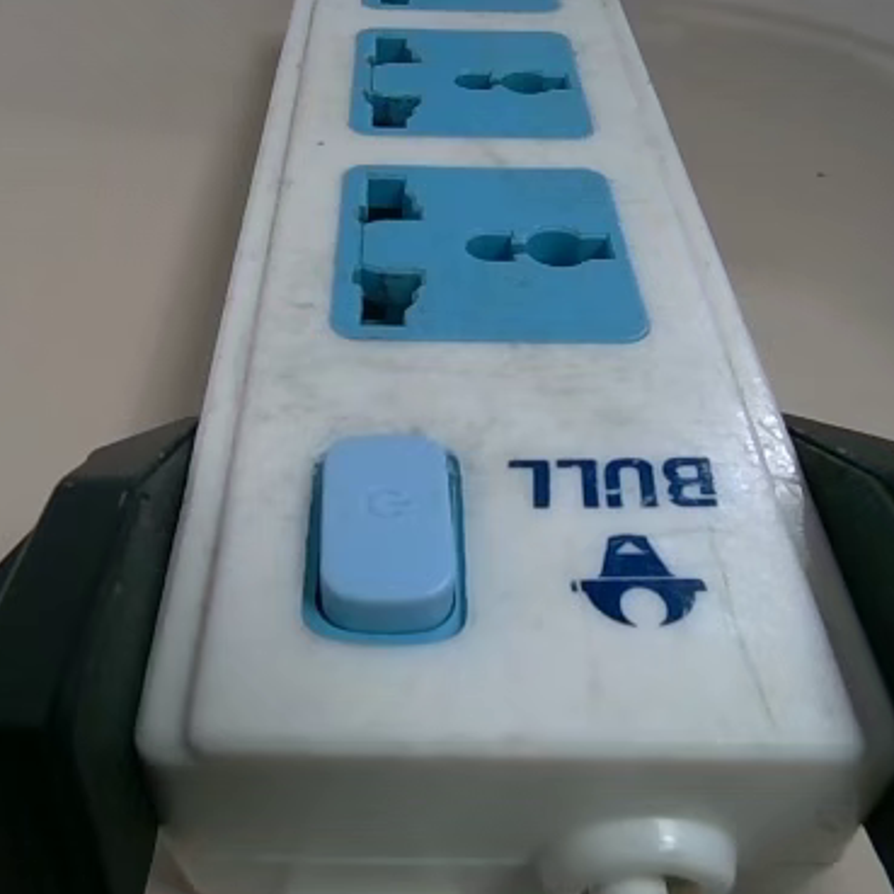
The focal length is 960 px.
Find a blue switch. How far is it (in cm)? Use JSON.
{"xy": [384, 577], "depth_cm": 7.2}
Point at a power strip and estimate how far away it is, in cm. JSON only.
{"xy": [502, 602], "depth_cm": 7.5}
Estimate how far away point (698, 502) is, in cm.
8.1
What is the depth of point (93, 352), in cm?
13.5
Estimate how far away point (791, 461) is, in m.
0.085
